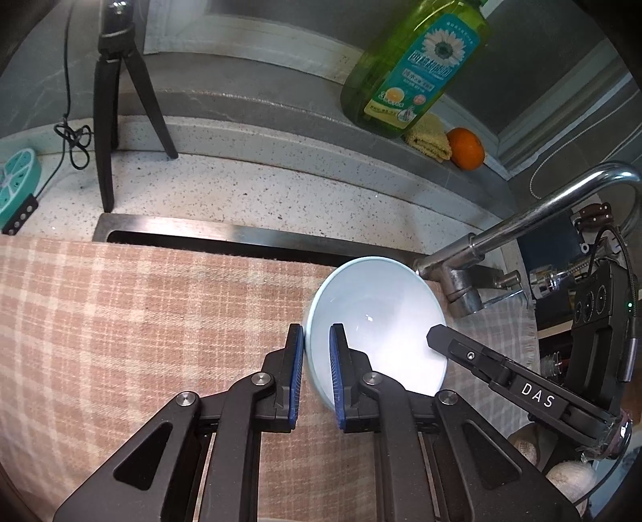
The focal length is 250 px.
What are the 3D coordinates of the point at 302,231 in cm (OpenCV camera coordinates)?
(-1.6, -3.9, 27.8)

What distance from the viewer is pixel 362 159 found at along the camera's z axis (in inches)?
11.59

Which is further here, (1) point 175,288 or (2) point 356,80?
(2) point 356,80

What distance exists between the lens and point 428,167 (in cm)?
31.7

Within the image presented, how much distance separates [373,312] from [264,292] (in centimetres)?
8.9

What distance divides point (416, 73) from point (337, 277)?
0.220 m

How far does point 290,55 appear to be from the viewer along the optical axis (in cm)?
24.6

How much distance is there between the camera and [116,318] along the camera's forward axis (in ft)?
0.470

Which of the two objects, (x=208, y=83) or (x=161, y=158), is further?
(x=161, y=158)

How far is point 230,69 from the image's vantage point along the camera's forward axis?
0.220 m

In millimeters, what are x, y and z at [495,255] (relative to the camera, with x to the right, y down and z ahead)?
(409, -25, 455)

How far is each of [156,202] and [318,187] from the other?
20.1 cm

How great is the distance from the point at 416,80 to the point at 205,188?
0.258 meters

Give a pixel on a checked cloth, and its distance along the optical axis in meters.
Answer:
[139, 320], 0.152 meters

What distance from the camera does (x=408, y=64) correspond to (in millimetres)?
168

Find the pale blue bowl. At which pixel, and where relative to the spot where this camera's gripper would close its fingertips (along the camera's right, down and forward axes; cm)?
(376, 317), offset (4.4, 0.2, 4.2)

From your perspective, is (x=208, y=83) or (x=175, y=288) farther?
(x=208, y=83)

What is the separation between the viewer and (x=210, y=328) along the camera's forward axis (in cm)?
17.4

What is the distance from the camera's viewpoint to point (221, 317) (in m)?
0.180
